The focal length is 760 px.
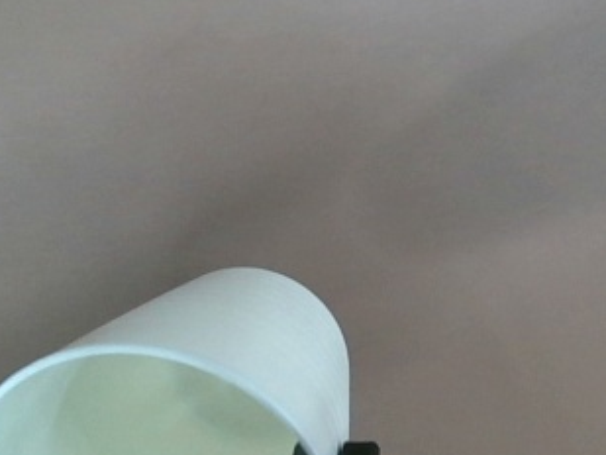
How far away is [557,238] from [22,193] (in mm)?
219

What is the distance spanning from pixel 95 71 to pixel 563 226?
197 millimetres

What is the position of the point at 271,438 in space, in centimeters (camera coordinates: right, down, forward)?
(-0.9, 6.2, 22.8)

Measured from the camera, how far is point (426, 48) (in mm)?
289

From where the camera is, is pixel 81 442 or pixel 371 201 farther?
pixel 371 201

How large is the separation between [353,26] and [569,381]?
17.9 cm

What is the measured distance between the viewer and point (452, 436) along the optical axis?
1.107ft

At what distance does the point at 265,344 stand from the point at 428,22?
0.174 m

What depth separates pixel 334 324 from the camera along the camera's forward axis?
8.82 inches

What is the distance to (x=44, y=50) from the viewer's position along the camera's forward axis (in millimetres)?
300

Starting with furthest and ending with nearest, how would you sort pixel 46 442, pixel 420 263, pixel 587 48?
pixel 420 263
pixel 587 48
pixel 46 442

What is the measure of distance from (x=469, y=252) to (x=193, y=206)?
115mm

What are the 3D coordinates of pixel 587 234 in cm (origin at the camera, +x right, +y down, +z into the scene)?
(11.8, 0.3, 30.5)

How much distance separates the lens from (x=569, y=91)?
289 mm

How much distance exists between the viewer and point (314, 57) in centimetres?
29.3

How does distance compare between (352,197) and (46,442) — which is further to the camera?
(352,197)

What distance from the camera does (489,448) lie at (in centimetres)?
33.8

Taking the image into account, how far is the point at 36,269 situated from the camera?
1.074 ft

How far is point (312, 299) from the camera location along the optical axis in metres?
0.222

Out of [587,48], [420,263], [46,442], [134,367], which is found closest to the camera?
[46,442]

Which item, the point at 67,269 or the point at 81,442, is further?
the point at 67,269

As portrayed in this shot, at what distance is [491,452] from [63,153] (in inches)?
8.81

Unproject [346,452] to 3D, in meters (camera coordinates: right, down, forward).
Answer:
(0.009, 0.045, 0.155)
